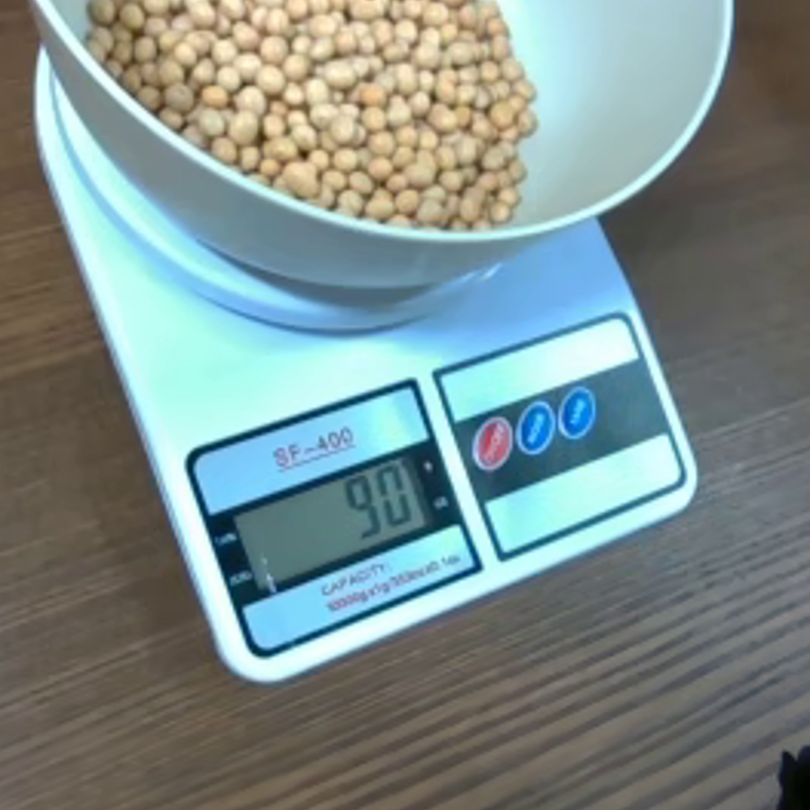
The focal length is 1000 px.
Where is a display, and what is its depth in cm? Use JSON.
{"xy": [360, 507], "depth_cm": 26.0}
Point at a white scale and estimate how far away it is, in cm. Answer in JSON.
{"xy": [415, 440], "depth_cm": 26.8}
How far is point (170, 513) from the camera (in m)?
0.250
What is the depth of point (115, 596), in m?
0.257
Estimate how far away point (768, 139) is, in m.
0.358
